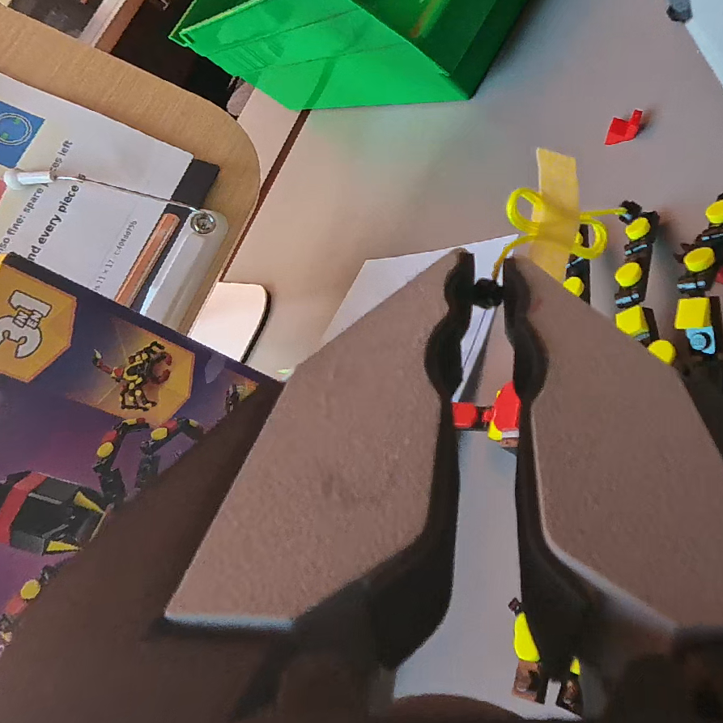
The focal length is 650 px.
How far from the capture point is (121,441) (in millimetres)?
276

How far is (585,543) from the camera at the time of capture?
0.070 meters

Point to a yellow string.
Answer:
(555,219)

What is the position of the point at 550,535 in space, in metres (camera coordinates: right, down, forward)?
(0.022, 0.019, 0.071)

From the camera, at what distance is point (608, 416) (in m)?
0.085

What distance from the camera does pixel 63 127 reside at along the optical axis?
0.366 metres

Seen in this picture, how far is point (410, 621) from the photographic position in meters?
0.075

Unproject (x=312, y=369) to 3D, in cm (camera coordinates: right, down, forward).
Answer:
(-0.6, 0.1, 10.2)

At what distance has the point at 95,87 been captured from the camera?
1.232 feet

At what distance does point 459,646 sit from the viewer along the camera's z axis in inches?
8.08

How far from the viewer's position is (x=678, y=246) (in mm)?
199
